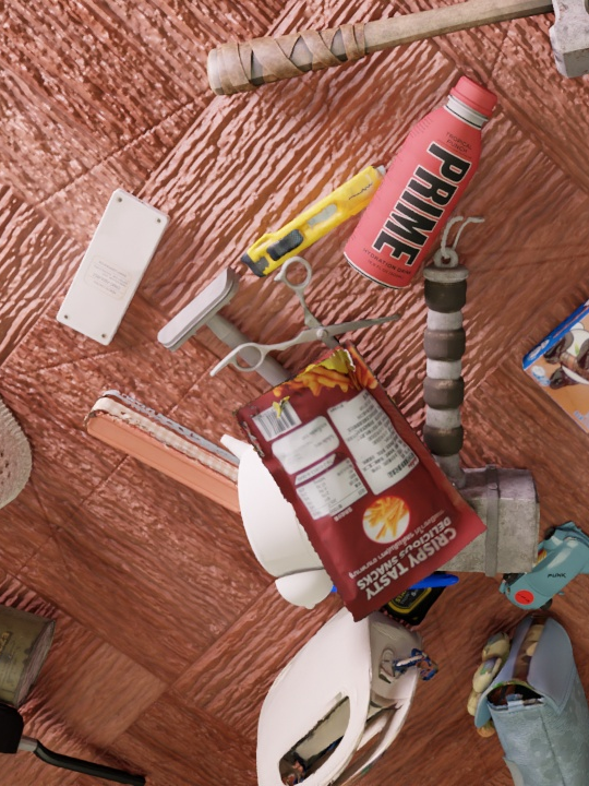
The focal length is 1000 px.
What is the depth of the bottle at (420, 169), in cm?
82.0
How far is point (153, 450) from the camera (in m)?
0.905
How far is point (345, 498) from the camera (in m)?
0.803
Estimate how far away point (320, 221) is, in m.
0.851
